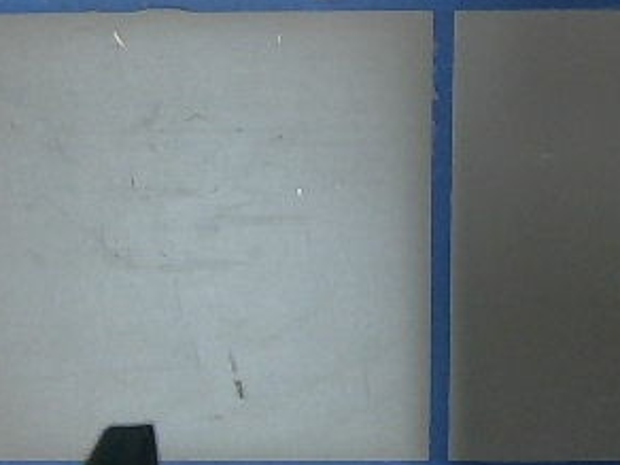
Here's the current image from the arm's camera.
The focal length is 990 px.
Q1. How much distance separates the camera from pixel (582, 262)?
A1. Roughly 18.9 inches.

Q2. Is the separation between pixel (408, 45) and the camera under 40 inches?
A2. yes

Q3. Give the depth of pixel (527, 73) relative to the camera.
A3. 18.2 inches from the camera.

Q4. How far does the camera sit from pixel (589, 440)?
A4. 19.7 inches, roughly.

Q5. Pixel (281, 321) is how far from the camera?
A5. 19.7 inches, roughly.

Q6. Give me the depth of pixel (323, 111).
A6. Looks like 18.7 inches.

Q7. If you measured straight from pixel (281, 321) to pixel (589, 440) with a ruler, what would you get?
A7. 6.6 inches or so.

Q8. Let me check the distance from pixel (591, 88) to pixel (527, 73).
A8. Roughly 1.2 inches.

